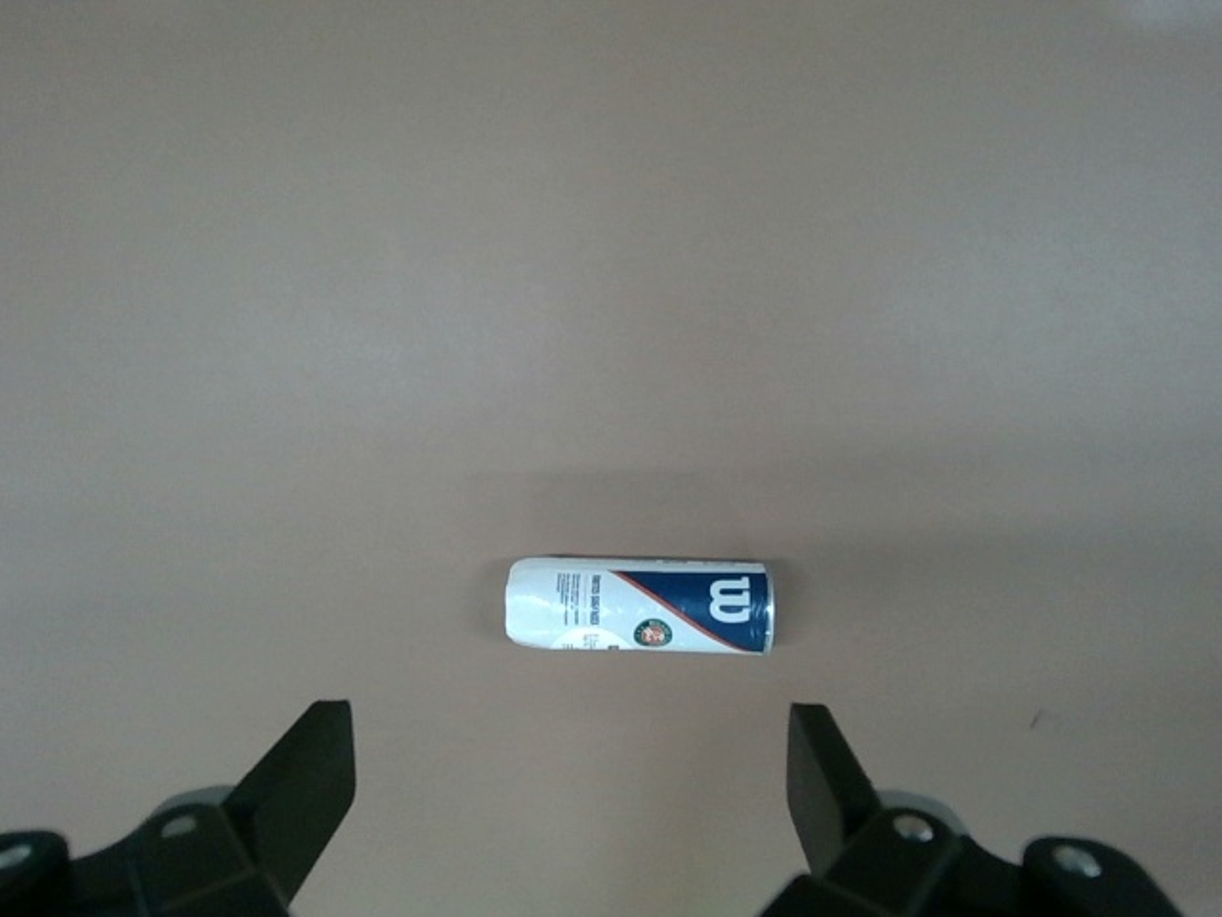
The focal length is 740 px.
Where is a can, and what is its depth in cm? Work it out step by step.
Position in the image: (566, 602)
Edge pixels: (506, 602), (773, 608)
Size in the image = √((773 − 506)² + (608 − 602)²) = 267 px
Real size ≈ 20.7 cm
Distance from the camera = focal length × real size / size in the image = 740 × 20.7 / 267 = 57.4 cm
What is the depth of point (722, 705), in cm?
65.5
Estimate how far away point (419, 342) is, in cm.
62.8
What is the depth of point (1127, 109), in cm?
58.9
